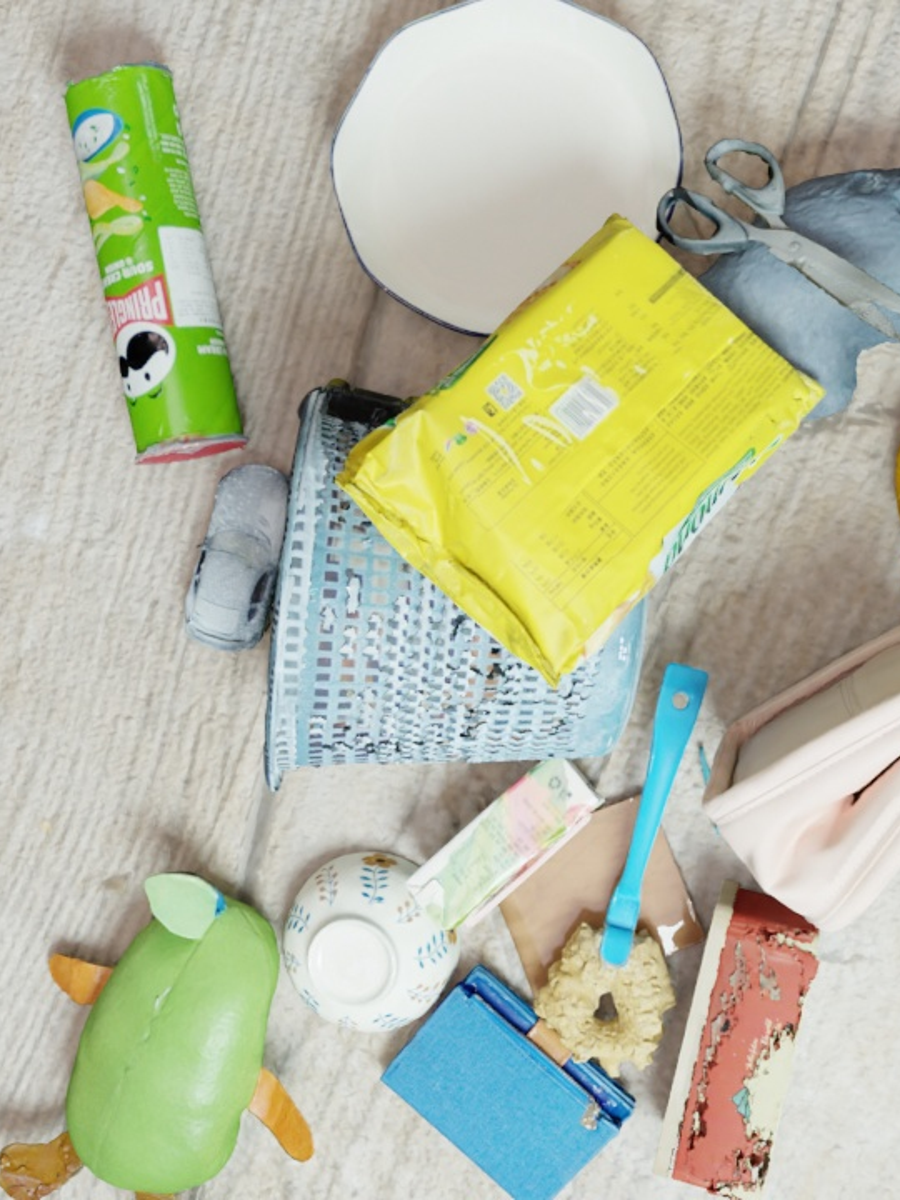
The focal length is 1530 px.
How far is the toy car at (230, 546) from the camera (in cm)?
96.5
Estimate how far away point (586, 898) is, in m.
0.938
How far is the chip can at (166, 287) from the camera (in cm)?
94.4
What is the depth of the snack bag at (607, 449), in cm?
78.3
